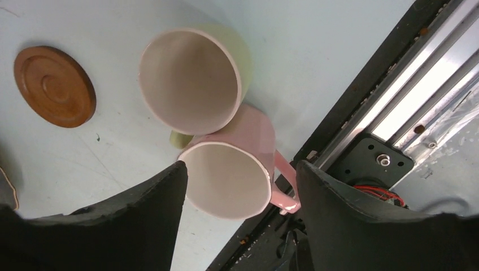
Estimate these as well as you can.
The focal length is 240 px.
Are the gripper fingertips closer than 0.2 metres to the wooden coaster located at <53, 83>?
No.

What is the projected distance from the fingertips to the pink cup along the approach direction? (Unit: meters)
The pink cup: 0.032 metres.

